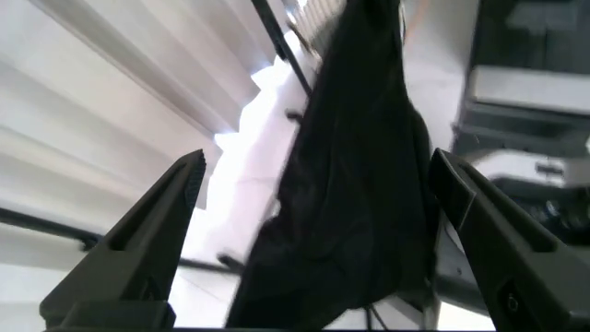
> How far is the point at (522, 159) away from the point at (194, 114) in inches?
Approximately 44.3 inches.
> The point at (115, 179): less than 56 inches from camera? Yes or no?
yes
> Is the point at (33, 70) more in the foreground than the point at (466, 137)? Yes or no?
no
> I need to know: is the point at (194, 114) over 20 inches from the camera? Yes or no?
yes
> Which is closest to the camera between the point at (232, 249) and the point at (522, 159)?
Closer: the point at (522, 159)
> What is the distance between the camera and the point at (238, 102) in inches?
The camera is 56.0 inches from the point at (238, 102).
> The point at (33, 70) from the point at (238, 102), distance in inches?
It comes to 30.6 inches.
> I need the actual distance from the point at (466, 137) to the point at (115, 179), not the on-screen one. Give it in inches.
About 41.9 inches, straight-line.
